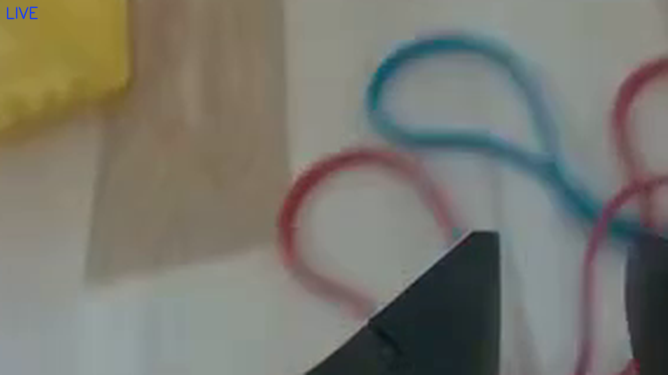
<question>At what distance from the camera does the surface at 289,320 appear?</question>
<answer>approx. 6.1 inches</answer>
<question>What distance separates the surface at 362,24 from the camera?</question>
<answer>approx. 7.1 inches</answer>
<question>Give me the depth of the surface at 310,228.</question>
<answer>approx. 6.4 inches</answer>
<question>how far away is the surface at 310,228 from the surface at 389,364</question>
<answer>approx. 3.7 inches</answer>
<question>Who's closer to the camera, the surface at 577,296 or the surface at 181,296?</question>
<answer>the surface at 577,296</answer>
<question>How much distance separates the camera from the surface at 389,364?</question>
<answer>approx. 2.7 inches</answer>
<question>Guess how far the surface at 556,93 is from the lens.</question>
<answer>approx. 6.2 inches</answer>
